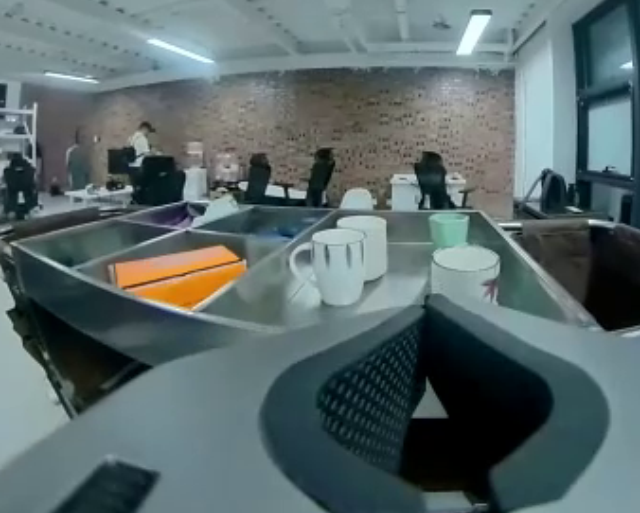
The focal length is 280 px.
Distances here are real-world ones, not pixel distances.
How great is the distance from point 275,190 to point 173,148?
285.1 centimetres

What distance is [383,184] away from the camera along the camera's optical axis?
422.9cm

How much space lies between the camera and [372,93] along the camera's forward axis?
12.351 ft

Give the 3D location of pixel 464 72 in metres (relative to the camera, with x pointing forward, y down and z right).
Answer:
(3.176, -2.625, 1.988)

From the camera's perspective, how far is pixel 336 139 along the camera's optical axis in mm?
4190

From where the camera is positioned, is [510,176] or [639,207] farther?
[510,176]

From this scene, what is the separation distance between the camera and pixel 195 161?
4.73 metres

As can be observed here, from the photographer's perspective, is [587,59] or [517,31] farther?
[517,31]

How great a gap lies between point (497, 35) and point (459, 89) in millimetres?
1012

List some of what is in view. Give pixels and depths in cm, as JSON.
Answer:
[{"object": "cup", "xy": [453, 229], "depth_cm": 50.3}]

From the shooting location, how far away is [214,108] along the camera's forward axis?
15.102ft

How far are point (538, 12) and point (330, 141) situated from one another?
342.0 cm

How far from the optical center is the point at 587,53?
1546 millimetres

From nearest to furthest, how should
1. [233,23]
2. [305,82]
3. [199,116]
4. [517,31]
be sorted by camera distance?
[517,31] < [233,23] < [305,82] < [199,116]

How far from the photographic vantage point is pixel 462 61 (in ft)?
10.10

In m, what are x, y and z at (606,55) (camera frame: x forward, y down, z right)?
(1.282, -1.726, 2.567)

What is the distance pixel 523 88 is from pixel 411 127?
175.6 cm

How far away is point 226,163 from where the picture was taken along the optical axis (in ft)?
15.15
